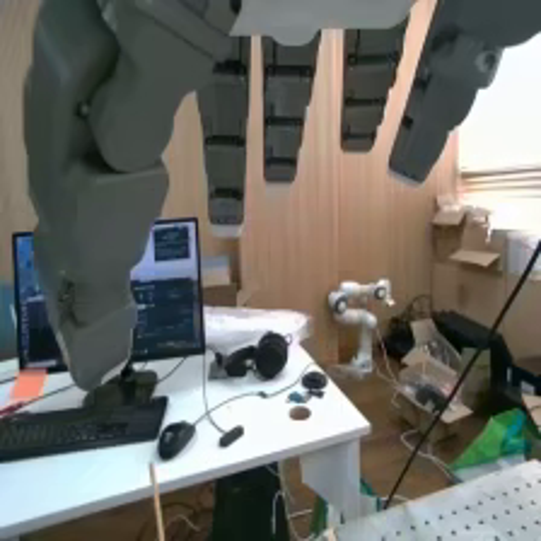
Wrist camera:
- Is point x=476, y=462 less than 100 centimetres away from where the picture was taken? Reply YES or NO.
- NO
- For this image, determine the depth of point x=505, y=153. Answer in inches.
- Measured from the camera, point x=505, y=153 is 106.1 inches away.
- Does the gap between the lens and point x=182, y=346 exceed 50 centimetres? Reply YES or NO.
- YES
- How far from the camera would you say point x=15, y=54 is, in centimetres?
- Point x=15, y=54 is at a depth of 221.2 centimetres.
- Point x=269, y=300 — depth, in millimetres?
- Point x=269, y=300 sits 2647 millimetres from the camera.
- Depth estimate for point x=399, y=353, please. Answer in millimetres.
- From where the picture was taken, point x=399, y=353 is about 2930 millimetres away.
